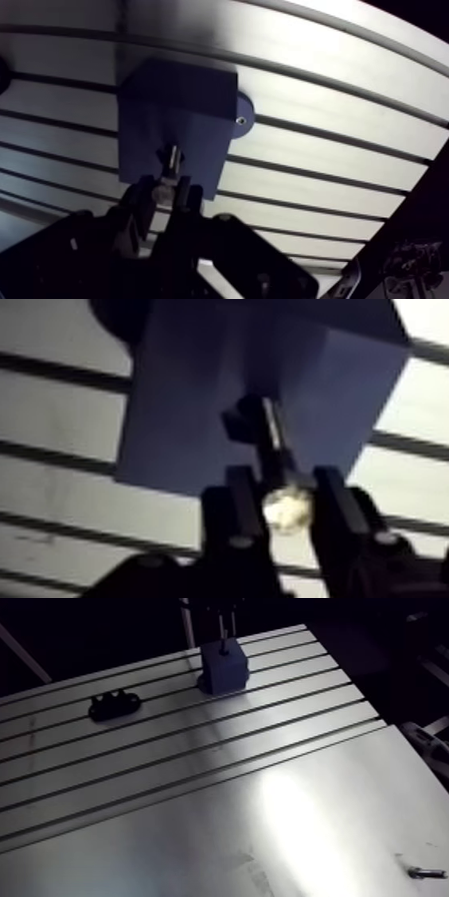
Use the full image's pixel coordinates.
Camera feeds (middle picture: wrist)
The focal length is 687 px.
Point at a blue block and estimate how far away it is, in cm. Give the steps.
Position in the image: (257, 353)
Edges: (130, 356), (398, 316)
Span in pixels = sqrt((398 - 130)^2 + (356 - 316)^2) = 271 px
Physical span ≈ 8.1 cm
Distance = focal length * physical span / span in pixels = 687 * 8.1 / 271 = 20.5 cm
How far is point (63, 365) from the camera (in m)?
0.290
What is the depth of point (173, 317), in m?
0.184
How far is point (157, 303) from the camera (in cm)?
18.2
